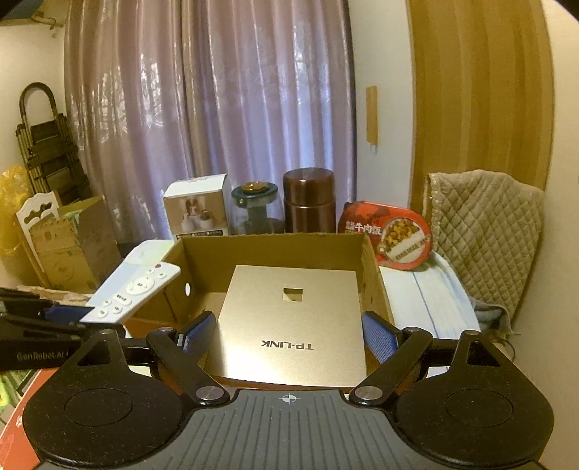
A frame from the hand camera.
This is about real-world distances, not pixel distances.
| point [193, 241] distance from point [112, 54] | 157.6 centimetres. |
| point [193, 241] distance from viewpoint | 46.3 centimetres. |
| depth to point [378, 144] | 84.2 centimetres. |
